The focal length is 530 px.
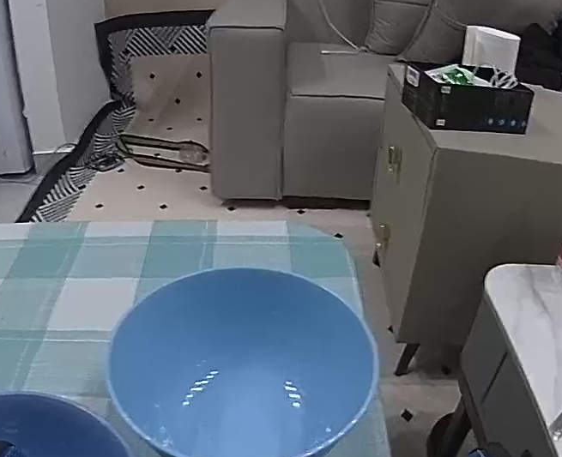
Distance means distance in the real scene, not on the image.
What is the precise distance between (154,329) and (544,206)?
620mm

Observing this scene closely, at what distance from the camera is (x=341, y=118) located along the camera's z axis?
4.196ft

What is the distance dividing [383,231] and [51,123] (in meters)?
1.153

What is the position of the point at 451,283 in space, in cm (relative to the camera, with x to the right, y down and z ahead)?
(27.5, 8.3, 81.2)

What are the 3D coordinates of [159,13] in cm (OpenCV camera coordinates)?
(-44.8, -83.8, 186.6)

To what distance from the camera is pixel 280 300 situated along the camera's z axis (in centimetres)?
37.5

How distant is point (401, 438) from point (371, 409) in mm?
545

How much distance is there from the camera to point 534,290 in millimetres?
653

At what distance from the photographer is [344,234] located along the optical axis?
138.3 centimetres

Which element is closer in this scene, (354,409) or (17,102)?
(354,409)

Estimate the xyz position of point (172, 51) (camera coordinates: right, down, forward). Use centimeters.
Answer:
(-40.9, -70.4, 195.4)

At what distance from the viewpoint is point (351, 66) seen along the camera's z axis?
1.490m

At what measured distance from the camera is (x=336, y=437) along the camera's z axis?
0.851ft

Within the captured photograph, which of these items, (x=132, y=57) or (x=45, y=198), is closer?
(x=45, y=198)

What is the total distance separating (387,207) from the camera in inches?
40.92

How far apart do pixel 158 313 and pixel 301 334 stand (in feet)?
0.334

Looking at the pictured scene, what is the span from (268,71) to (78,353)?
969mm

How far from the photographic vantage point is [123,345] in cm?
32.0

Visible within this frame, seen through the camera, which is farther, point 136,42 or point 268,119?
point 136,42

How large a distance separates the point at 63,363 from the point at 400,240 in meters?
0.647

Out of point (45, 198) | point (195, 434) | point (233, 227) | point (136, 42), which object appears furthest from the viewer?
point (136, 42)

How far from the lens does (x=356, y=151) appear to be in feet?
4.355

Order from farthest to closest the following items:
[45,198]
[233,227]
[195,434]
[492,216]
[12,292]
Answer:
1. [45,198]
2. [492,216]
3. [233,227]
4. [12,292]
5. [195,434]
